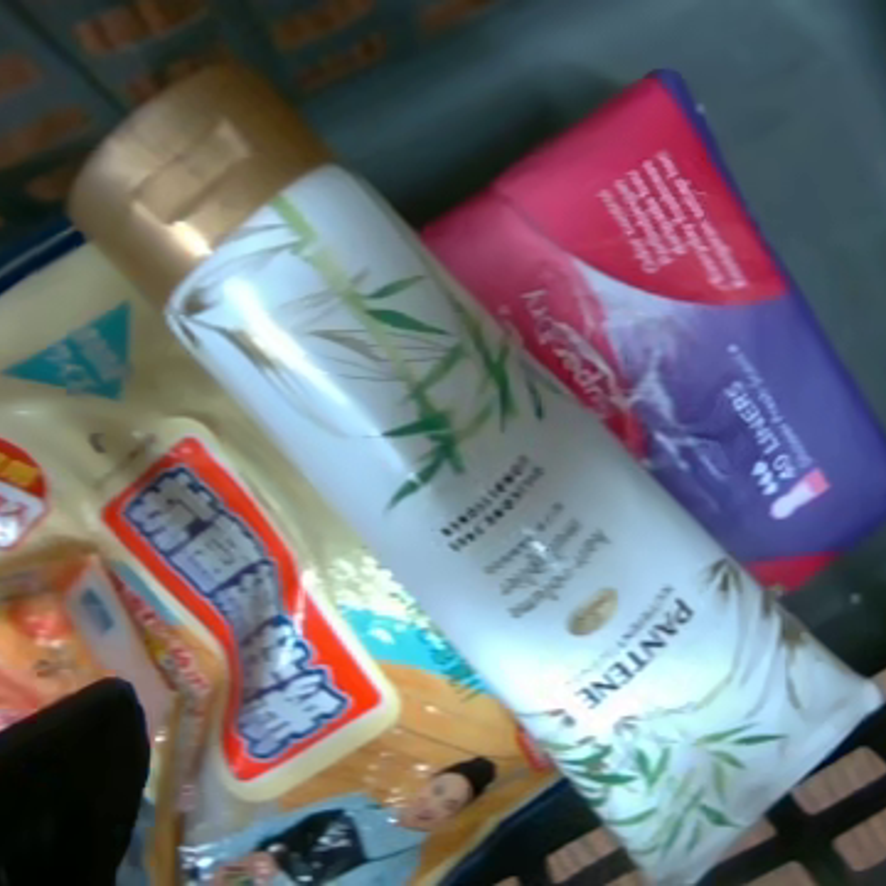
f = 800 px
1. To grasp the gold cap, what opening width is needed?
2.6 cm
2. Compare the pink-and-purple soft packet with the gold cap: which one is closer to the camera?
The gold cap
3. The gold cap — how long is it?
4.4 cm
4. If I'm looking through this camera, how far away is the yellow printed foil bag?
19.2 cm
